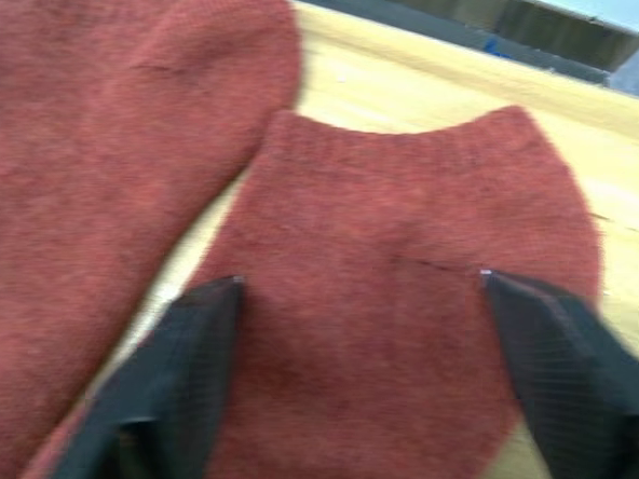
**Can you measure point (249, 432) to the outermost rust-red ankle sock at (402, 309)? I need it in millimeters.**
approx. 43 millimeters

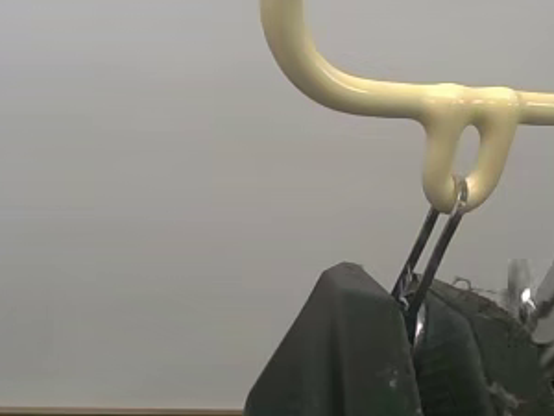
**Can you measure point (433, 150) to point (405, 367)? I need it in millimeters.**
approx. 55 millimeters

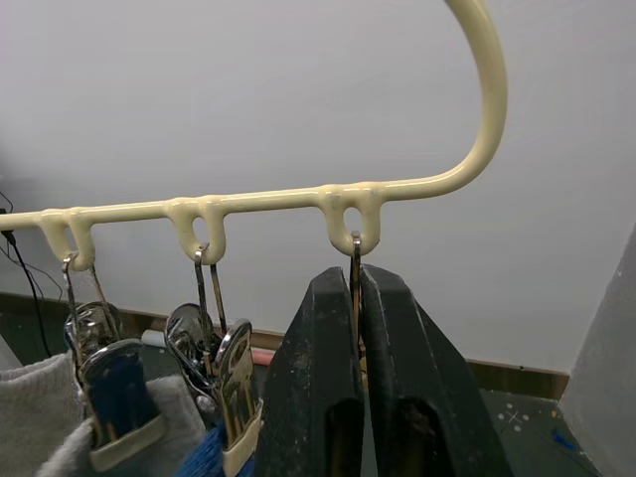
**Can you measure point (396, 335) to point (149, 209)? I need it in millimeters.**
approx. 95 millimeters

